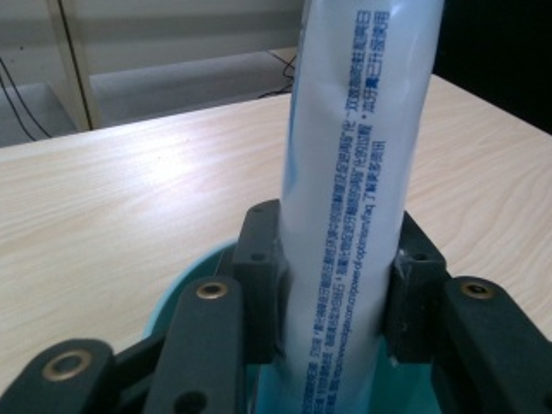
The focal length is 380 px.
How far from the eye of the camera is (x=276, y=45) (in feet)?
5.76

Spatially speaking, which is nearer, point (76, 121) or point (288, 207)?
point (288, 207)

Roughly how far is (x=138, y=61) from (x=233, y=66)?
861mm

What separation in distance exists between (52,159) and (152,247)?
0.12 meters

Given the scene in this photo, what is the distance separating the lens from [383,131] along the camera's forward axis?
0.07m

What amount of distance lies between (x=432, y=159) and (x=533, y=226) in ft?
0.35

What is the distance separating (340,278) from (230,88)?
2.02 m

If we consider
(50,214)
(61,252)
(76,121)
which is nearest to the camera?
(61,252)

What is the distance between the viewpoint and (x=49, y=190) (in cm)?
26.8

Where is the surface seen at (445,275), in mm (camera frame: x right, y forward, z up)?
(36, 77, -14)

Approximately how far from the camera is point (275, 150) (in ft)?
1.11

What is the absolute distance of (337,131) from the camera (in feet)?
0.23

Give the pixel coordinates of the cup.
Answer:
(181, 285)

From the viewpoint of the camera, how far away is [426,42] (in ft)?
0.21

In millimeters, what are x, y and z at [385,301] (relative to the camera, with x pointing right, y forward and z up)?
(25, 83, -21)

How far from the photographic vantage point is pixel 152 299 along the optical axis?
214 millimetres

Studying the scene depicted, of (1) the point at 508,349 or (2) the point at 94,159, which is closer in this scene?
(1) the point at 508,349

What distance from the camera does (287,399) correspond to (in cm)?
8.8

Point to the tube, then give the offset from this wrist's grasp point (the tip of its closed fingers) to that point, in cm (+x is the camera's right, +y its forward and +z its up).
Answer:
(354, 199), offset (0.2, -4.1, 0.9)
